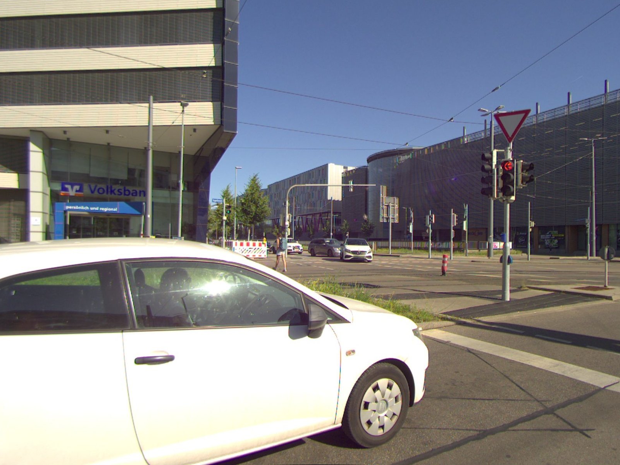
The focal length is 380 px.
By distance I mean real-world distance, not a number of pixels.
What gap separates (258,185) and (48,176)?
54.3 ft

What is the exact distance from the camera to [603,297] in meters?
9.14

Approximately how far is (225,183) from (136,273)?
4441cm

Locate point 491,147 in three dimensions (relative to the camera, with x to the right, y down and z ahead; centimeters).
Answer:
(434, -195, 899)

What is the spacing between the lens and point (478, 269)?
17.3 metres

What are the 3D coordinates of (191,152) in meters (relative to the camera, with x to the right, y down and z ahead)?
(-10.40, -6.80, 34.00)

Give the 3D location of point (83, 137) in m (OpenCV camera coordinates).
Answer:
(-17.30, -6.98, 29.85)

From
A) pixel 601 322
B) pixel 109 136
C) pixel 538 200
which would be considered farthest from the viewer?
pixel 538 200

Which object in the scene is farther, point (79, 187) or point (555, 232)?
point (555, 232)

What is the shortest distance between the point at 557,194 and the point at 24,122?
69697 millimetres

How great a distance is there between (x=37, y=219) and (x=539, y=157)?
71.5 metres

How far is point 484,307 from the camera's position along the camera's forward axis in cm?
767

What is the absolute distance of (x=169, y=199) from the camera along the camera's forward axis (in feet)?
109

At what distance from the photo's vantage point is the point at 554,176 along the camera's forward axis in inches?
2465

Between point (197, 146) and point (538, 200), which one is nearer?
point (197, 146)

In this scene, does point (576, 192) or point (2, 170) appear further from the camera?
point (576, 192)

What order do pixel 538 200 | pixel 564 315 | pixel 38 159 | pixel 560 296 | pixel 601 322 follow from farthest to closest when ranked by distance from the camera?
pixel 538 200, pixel 38 159, pixel 560 296, pixel 564 315, pixel 601 322

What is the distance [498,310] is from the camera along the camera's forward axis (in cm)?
734

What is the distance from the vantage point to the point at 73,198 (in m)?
28.1

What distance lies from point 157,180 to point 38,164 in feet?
33.7

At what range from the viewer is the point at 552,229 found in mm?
62862

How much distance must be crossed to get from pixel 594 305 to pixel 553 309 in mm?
1252

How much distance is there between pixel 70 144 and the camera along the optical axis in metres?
30.4
